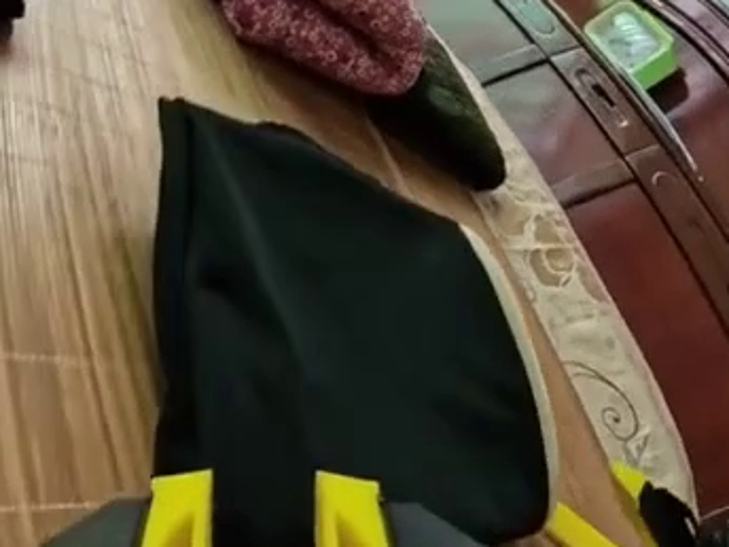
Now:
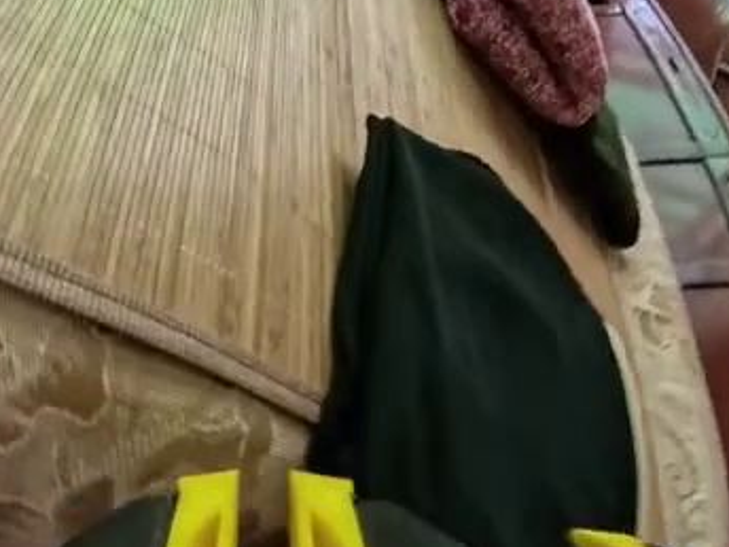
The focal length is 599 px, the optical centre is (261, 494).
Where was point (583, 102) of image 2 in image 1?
[406, 64]
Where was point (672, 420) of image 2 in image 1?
[595, 361]
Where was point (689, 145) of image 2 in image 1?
[529, 47]
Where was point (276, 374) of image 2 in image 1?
out of view
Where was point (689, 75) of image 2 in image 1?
out of view
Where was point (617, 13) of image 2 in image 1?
out of view
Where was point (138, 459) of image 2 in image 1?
out of view
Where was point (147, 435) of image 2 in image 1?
out of view
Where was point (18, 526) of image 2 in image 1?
out of view
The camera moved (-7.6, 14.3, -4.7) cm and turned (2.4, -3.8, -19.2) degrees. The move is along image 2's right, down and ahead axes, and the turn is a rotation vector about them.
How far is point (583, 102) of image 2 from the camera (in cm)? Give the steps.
Match in image 1: (406, 64)
Lens distortion: too large to triangulate
Depth ~ 69.1 cm
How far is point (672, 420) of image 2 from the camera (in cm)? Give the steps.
Match in image 1: (595, 361)
Lens distortion: too large to triangulate
Depth ~ 85.3 cm
